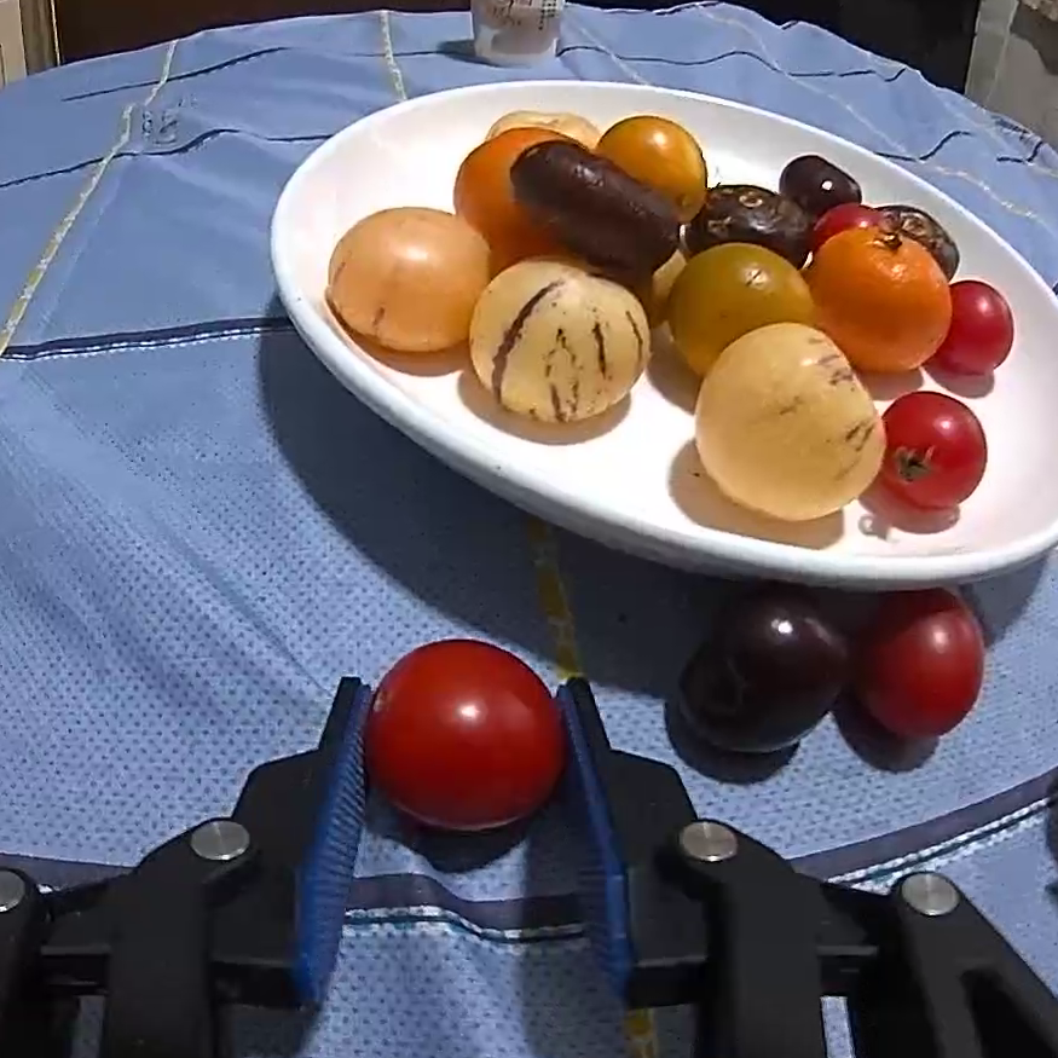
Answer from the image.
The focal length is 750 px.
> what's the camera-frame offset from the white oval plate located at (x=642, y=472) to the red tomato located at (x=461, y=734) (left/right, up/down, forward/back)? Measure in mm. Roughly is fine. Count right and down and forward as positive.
[-41, 41, -62]
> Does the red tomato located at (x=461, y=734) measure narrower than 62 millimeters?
Yes.
